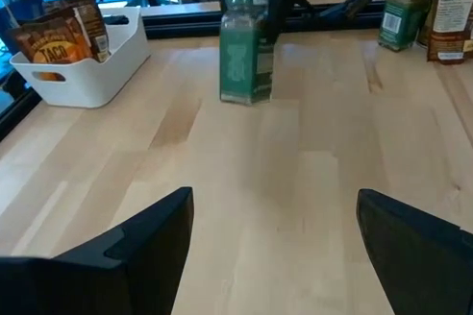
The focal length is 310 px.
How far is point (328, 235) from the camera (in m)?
0.283
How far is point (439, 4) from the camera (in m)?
0.403
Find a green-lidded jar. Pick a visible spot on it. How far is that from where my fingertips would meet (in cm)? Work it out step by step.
Where the fingertips would meet: pixel (268, 202), depth: about 11.0 cm
Green-lidded jar: pixel (406, 7), depth: about 43.7 cm
Forward = object depth - fingertip depth = 43.7 - 11.0 = 32.7 cm
Right of the fingertips: about 22.6 cm
Down from the fingertips: about -21.9 cm
Distance = sqrt(forward^2 + right^2 + down^2) = sqrt(32.7^2 + 22.6^2 + (-21.9)^2) = 45.4 cm
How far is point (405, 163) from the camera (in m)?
0.328
